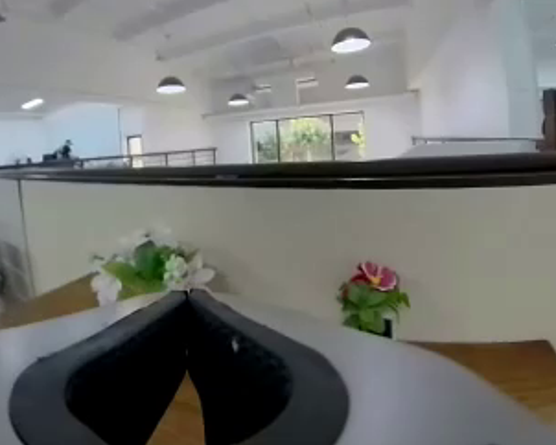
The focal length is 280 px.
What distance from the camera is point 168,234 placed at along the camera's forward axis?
0.452m

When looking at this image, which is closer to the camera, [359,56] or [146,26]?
[146,26]

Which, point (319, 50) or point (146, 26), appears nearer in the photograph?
point (146, 26)

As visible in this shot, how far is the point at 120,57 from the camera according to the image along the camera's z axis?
3896 millimetres

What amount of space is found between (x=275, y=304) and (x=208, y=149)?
5.363 metres

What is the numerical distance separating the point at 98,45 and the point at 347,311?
5.406 meters

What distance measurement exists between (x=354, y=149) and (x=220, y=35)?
3.282m

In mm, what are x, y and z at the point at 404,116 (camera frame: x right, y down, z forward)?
(2356, -1776, 4869)

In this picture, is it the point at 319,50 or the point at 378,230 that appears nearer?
the point at 378,230

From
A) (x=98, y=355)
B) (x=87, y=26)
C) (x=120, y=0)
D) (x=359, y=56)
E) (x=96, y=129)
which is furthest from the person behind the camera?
(x=359, y=56)

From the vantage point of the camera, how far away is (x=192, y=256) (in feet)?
1.442

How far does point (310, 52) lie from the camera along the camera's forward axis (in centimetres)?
502.8

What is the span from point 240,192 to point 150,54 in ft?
18.087

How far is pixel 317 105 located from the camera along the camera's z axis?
5291mm

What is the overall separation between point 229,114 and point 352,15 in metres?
3.068

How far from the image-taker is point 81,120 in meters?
3.970

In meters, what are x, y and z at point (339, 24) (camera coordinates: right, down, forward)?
(1.279, -3.305, 4.204)

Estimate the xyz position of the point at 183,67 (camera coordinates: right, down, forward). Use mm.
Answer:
(-1865, -3256, 4983)

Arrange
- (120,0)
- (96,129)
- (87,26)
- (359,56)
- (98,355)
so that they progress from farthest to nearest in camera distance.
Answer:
(359,56) → (96,129) → (87,26) → (120,0) → (98,355)

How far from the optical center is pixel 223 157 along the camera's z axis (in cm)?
554.7

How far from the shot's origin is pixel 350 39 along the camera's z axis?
3.084 meters

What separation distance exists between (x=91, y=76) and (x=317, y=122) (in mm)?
4358

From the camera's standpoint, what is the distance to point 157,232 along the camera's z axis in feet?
1.488
